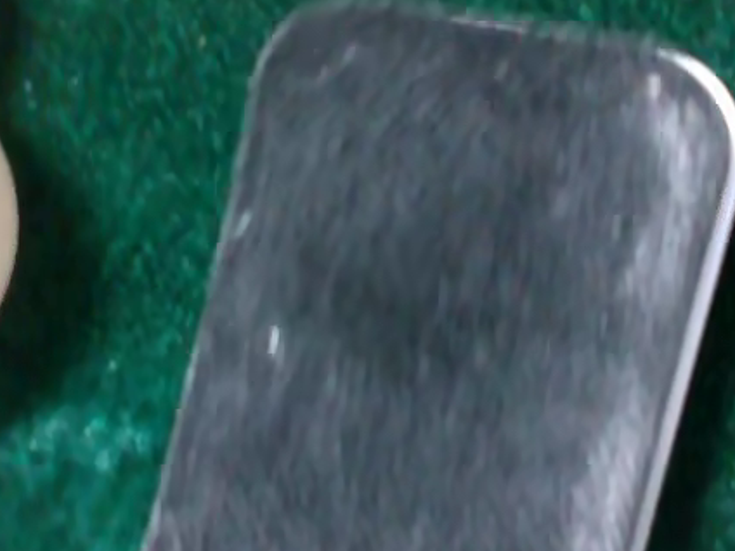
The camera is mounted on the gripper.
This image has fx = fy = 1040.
- what's the real distance point (47,129) to point (163,14)
(in millimeters) Digits only.
= 25
- I'm wondering how far point (231,127) is from point (103,375). (in millimeters) Digits only.
= 42
- Report the depth value at point (47,129). (in millimeters) Digits only.
= 159
- I'd like the distance from the camera to point (163,14). (in millimeters) Digits only.
= 156
- Check whether the distance from the camera to point (30,101) is below 300 millimetres. (Y/N)
= Y
